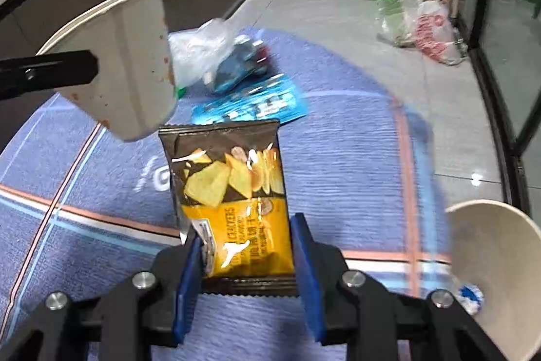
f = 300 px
width across the chip bag (centimetres): 4.0
the chip bag span (centimetres): 6.4
